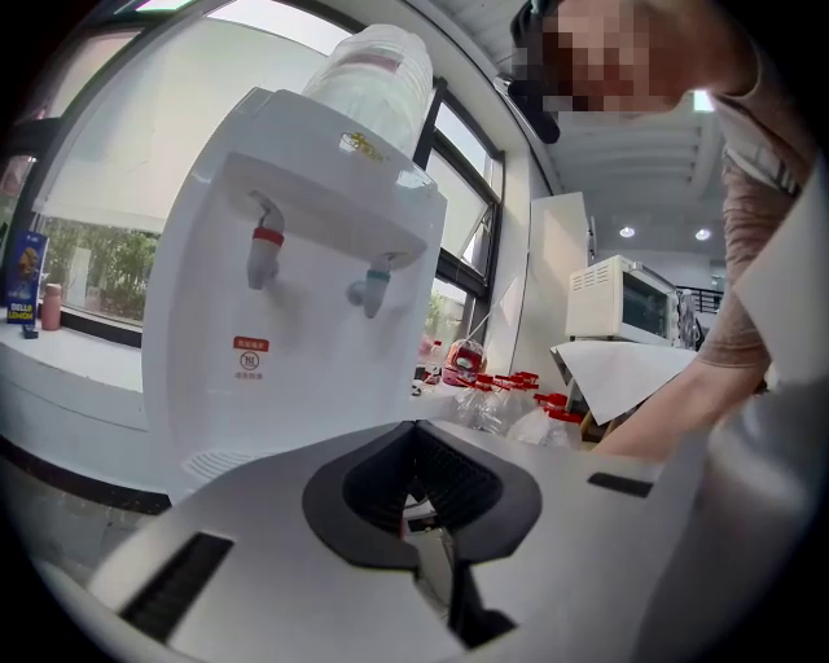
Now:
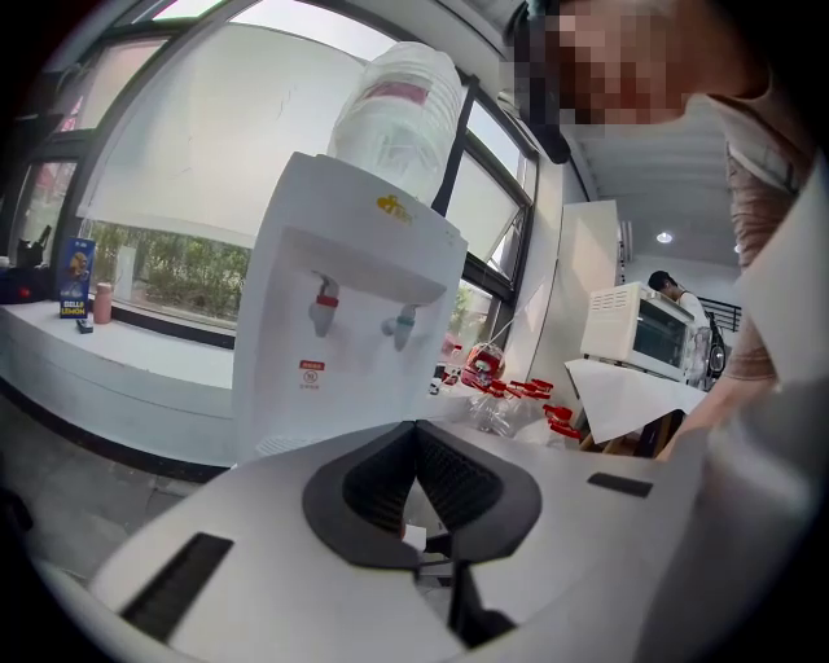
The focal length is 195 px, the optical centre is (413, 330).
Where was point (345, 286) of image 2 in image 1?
[301, 235]
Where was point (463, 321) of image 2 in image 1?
[437, 325]
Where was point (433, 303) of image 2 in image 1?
[411, 265]
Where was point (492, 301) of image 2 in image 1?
[466, 300]
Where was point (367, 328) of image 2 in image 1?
[329, 293]
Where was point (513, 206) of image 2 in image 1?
[482, 204]
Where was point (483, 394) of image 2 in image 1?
[470, 390]
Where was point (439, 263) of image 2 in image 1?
[417, 214]
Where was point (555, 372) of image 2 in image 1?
[537, 363]
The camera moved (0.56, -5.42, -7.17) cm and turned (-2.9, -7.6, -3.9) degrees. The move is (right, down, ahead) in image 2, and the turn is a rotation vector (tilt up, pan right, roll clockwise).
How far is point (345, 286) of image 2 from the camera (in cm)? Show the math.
Same point in image 1: (301, 235)
Lens distortion: too large to triangulate
Depth ≈ 24.9 cm
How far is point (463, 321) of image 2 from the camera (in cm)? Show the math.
Same point in image 1: (437, 325)
Lens distortion: small
With the camera's turn undone = (437, 325) rotated by (2.9, 7.6, 3.9) degrees = (465, 317)
Disparity in y = 317 - 321 = -4 px, too small to triangulate
Depth ≈ 143.8 cm
